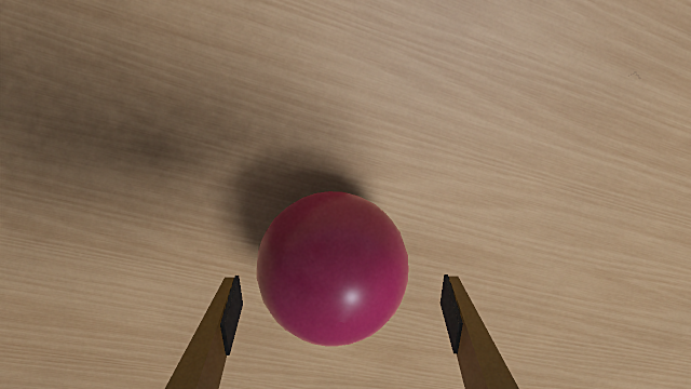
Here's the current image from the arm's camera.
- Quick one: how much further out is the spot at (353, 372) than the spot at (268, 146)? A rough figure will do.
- ~91 millimeters
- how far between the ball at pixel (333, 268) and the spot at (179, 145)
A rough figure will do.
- ~89 millimeters
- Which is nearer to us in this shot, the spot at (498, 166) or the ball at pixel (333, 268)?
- the ball at pixel (333, 268)
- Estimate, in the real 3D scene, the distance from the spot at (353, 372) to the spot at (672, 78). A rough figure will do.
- ~238 millimeters
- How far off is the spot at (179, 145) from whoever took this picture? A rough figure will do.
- ~201 millimeters
